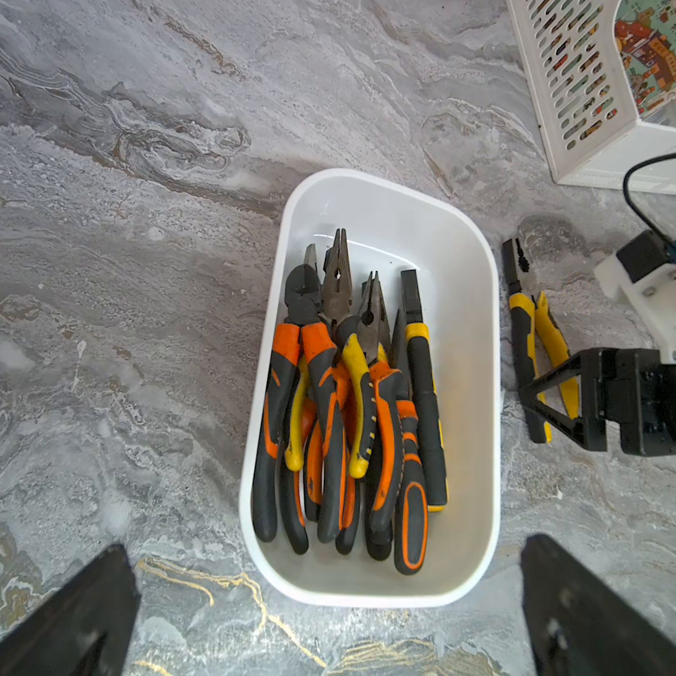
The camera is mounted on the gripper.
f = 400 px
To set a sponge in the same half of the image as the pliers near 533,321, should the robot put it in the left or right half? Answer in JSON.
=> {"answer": "right"}
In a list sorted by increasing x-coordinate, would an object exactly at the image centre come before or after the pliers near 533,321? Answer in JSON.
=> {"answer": "before"}
